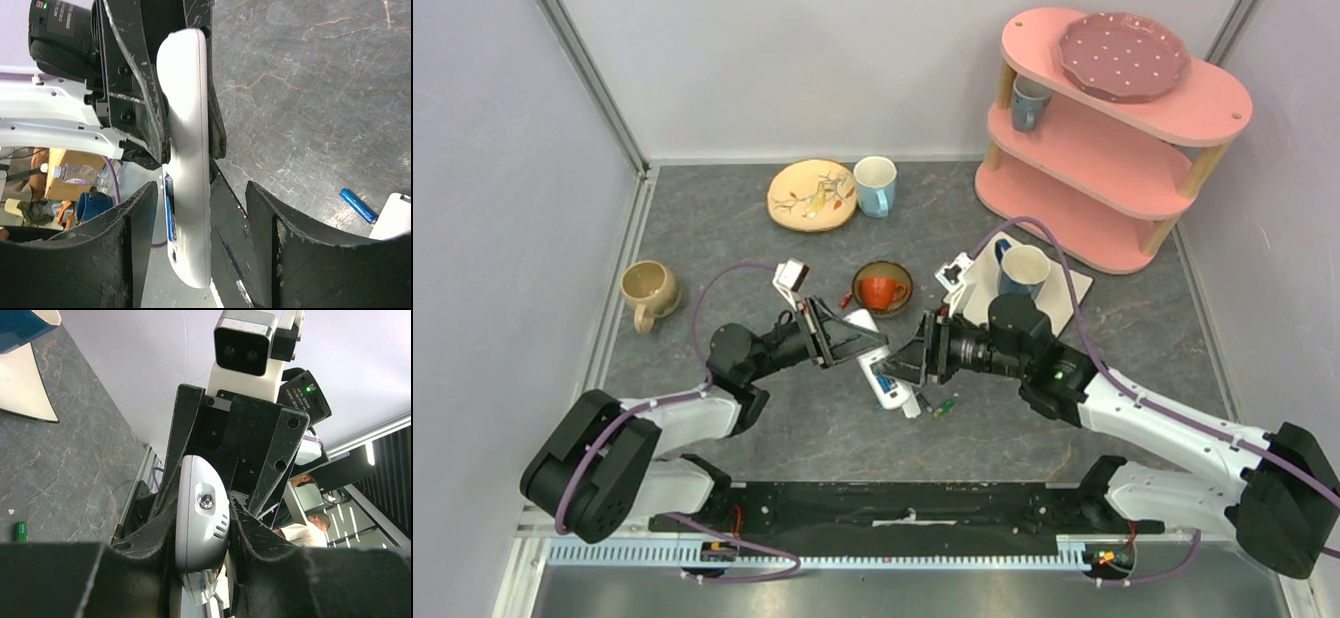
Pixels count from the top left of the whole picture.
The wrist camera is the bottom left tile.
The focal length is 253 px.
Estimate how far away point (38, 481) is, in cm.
33.6
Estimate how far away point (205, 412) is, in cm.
21.2
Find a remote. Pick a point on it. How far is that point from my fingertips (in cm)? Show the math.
Where the fingertips would meet: pixel (205, 497), depth ≈ 14.9 cm
Remote: pixel (200, 515), depth ≈ 8.4 cm
Ahead = object depth - fingertip depth = 8.4 - 14.9 = -6.5 cm
Right of the fingertips ≈ -0.1 cm
Down from the fingertips ≈ -0.2 cm
Distance = sqrt(ahead^2 + right^2 + down^2) = sqrt((-6.5)^2 + (-0.1)^2 + (-0.2)^2) = 6.5 cm
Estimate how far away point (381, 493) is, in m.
3.756
